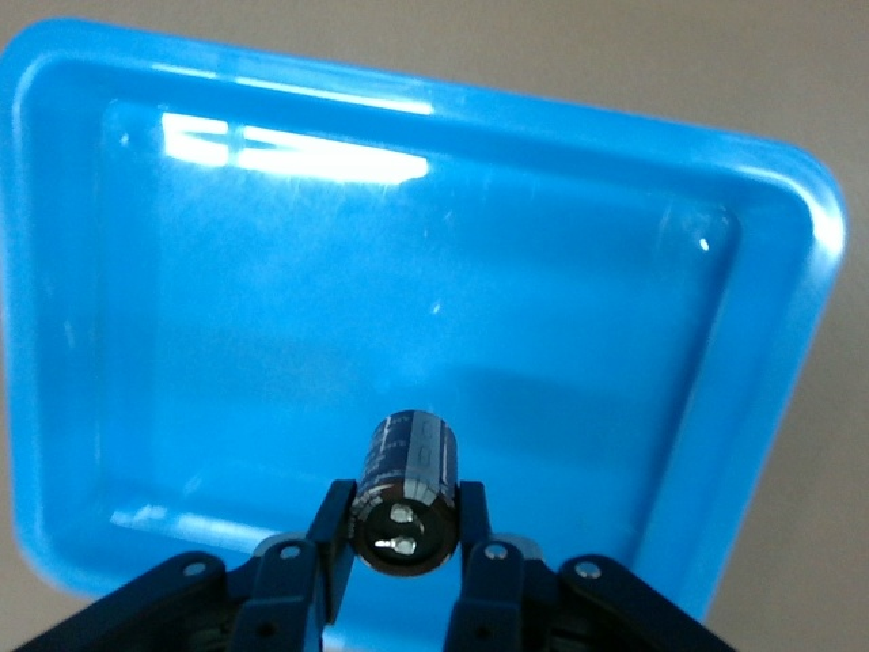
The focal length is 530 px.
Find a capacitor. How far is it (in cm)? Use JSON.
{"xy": [408, 489], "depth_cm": 13.0}
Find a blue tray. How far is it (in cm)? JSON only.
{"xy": [759, 175], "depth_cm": 19.3}
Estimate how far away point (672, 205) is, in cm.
22.5
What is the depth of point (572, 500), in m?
0.266
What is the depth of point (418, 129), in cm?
21.1
